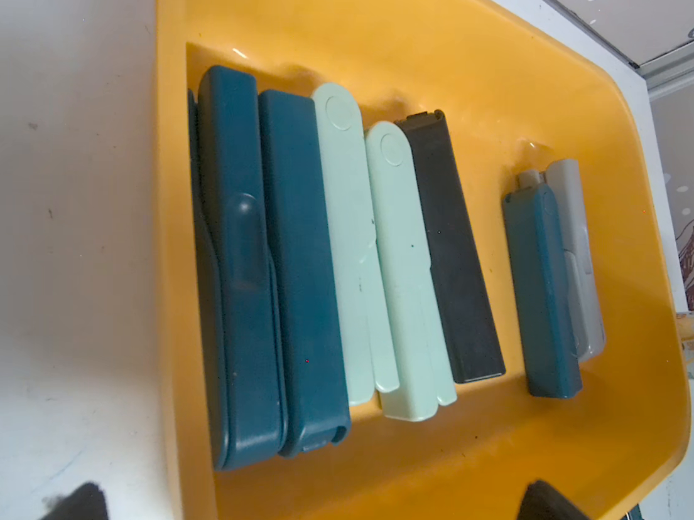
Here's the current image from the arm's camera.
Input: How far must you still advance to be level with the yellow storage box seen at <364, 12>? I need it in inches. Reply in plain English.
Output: Measured along the approach axis, the fingertips are short of the yellow storage box seen at <364, 12> by 6.5 in.
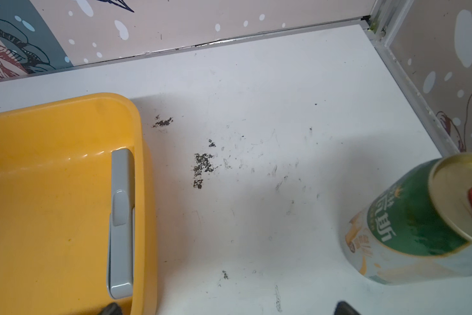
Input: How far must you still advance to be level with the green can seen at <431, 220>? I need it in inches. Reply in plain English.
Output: Measured along the approach axis, the fingertips are short of the green can seen at <431, 220> by 1.4 in.
